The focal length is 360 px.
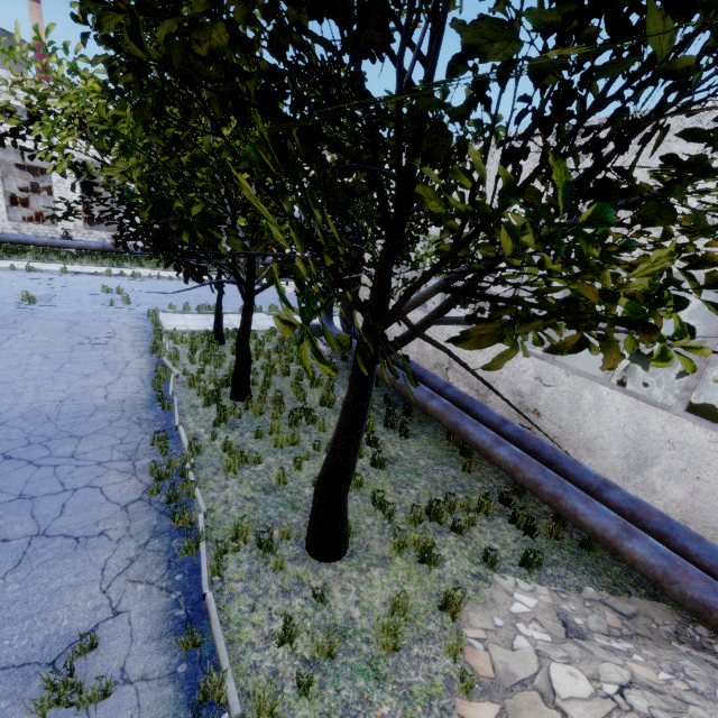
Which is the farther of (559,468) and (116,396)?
(116,396)

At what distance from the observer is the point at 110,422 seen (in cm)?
842

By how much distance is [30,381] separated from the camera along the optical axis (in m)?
9.56

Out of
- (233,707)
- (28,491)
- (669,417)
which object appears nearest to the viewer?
(233,707)

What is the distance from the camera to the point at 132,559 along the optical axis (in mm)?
5355

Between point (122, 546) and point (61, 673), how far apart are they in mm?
1678

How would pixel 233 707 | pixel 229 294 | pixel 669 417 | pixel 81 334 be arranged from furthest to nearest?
pixel 229 294, pixel 81 334, pixel 669 417, pixel 233 707

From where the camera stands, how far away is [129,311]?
54.1ft

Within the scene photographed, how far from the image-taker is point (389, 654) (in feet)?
15.3

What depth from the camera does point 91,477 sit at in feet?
22.1

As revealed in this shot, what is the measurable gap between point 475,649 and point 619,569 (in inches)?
142

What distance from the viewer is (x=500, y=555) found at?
6.44 m

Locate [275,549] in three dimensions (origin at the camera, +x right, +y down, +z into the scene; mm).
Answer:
(-1370, 3116, 5883)

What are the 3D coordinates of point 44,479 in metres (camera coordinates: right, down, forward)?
(-5.72, 2.19, 6.53)

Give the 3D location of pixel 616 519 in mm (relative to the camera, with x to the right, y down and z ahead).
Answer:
(4199, 2626, 5855)

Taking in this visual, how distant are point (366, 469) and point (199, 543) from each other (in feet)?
12.2

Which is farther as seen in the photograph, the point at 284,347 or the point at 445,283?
the point at 284,347

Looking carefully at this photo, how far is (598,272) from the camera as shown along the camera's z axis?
2322mm

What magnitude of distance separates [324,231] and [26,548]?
334 inches

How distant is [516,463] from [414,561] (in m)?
2.82

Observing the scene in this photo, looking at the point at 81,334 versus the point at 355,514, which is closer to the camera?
the point at 355,514

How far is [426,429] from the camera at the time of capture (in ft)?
34.0

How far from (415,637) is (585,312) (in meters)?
4.94
